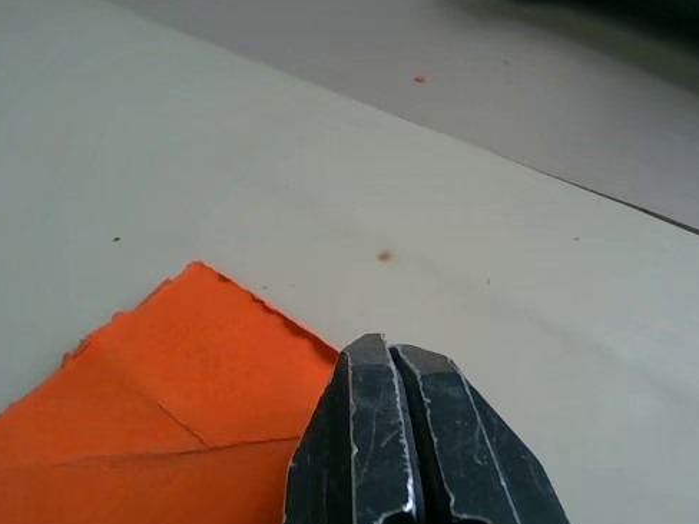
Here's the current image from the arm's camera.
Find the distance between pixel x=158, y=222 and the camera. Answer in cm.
~15.6 centimetres.
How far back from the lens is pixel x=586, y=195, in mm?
~169 millimetres.
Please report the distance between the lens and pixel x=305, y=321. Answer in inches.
~5.1 inches.
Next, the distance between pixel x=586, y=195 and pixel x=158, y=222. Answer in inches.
~4.9 inches.
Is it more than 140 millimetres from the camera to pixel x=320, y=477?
No.
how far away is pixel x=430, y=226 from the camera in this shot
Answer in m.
~0.158 metres.
